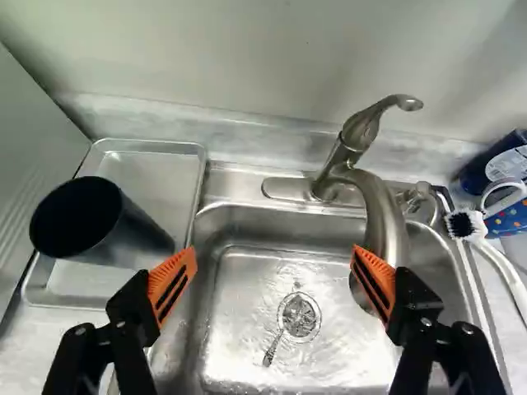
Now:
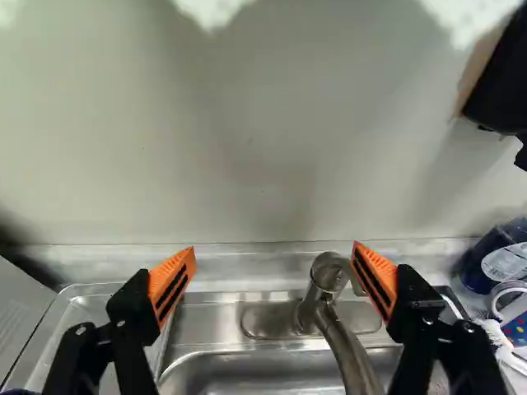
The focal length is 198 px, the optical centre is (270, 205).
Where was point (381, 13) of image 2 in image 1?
out of view
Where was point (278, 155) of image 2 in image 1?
out of view
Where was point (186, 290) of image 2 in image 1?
[212, 158]
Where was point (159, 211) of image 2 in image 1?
[194, 57]
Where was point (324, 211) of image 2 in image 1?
[360, 83]
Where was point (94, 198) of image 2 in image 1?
[128, 30]
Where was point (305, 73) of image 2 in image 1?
out of view
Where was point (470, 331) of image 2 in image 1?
on the gripper
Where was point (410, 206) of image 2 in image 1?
[445, 92]
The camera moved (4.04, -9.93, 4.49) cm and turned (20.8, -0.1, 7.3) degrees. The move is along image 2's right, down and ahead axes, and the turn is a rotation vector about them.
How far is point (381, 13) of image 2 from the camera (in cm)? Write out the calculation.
Same point in image 1: out of view, so can't triangulate
Depth by eye: about 16.6 cm
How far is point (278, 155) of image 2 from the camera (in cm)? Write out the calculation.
Same point in image 1: out of view, so can't triangulate
Depth by eye: about 25.6 cm
